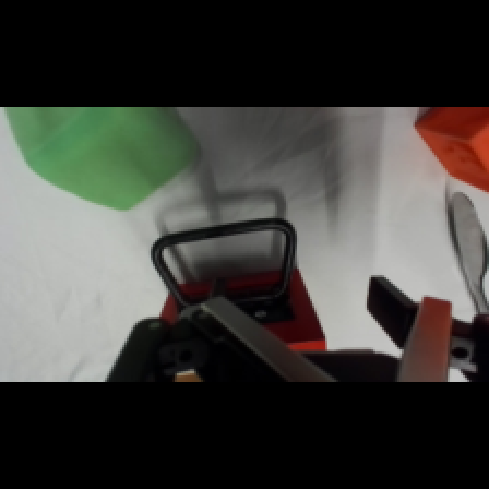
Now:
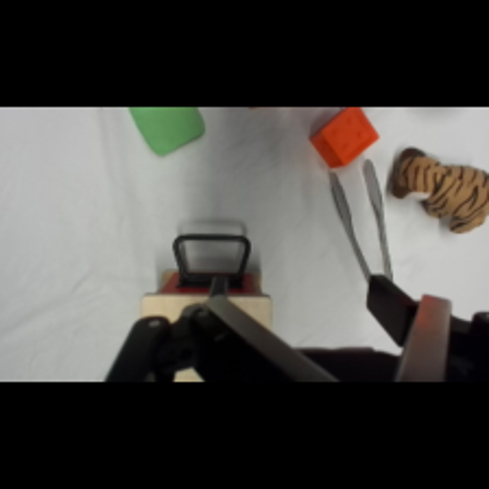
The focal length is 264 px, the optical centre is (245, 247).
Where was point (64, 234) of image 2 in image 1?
[27, 329]
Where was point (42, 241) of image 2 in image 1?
[2, 339]
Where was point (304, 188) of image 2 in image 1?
[396, 218]
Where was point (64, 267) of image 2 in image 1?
[47, 361]
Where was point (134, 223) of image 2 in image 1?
[120, 304]
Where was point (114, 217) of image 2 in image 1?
[88, 300]
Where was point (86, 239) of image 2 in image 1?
[60, 330]
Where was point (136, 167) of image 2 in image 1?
[93, 228]
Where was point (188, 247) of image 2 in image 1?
hidden
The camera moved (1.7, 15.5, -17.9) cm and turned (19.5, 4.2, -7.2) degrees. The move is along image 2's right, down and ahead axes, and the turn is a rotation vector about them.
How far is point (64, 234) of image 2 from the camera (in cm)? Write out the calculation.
Match in image 1: (27, 329)
Lens distortion: small
With the camera's turn undone = (27, 329) rotated by (-19.5, -4.2, 7.2) degrees = (-69, 416)
Shift in y = 416 - 234 = 182 px
Pixels from centre = 416 - 247 = 169 px
Depth = (focal length * move down - pixels from centre * move ahead) / shift = (264 * 15.5 - 169 * (-17.9)) / 182 = (4092 - (-3025.1)) / 182 = 7117.1 / 182 = 39.1 cm
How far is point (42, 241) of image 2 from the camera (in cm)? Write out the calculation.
Match in image 1: (2, 339)
Lens distortion: small
With the camera's turn undone = (2, 339) rotated by (-19.5, -4.2, 7.2) degrees = (-109, 427)
Shift in y = 427 - 241 = 186 px
Pixels from centre = 427 - 247 = 180 px
Depth = (focal length * move down - pixels from centre * move ahead) / shift = (264 * 15.5 - 180 * (-17.9)) / 186 = (4092 - (-3222)) / 186 = 7314 / 186 = 39.3 cm
